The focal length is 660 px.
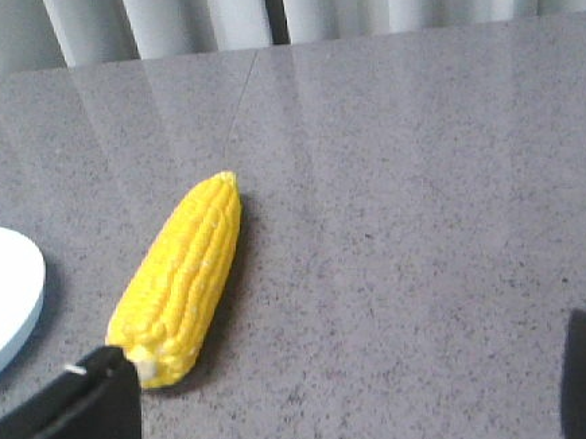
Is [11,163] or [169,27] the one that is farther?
[169,27]

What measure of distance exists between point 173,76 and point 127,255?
1.001 ft

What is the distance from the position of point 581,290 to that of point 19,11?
0.684m

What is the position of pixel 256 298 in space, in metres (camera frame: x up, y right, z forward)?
(-0.048, -0.022, 0.407)

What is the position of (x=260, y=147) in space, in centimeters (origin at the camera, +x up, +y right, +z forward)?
(6.1, -2.7, 56.1)

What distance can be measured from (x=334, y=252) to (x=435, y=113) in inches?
7.71

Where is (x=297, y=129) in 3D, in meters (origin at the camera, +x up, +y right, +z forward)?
(0.078, 0.004, 0.575)

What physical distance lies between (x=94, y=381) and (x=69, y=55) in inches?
29.25

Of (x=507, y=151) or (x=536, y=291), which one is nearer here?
(x=536, y=291)

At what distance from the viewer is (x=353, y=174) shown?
19.77 inches

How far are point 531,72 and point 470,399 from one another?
1.236 feet

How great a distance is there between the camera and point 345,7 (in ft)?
2.405

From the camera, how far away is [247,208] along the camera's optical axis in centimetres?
48.8

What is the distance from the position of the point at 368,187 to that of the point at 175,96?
0.272m

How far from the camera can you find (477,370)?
1.096 feet

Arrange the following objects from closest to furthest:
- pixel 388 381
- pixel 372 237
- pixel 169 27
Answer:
1. pixel 388 381
2. pixel 372 237
3. pixel 169 27

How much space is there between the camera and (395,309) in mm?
379

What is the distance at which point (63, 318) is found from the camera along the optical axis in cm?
42.1

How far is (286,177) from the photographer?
1.694ft

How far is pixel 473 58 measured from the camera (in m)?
0.635

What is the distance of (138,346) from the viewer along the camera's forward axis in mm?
335

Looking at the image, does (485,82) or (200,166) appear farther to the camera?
(485,82)

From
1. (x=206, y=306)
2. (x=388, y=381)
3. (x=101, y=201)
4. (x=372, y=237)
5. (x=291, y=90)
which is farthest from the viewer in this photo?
(x=291, y=90)
